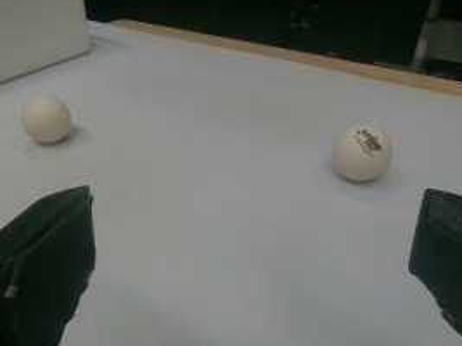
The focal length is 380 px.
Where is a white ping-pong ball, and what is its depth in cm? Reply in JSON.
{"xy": [364, 147], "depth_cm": 25.0}
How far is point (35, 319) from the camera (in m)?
0.064
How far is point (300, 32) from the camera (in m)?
2.060
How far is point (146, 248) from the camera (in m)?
0.227
